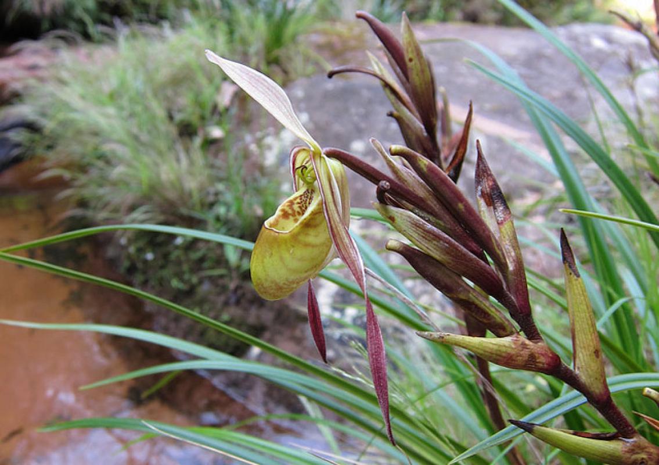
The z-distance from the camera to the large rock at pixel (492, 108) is 1.708 m.
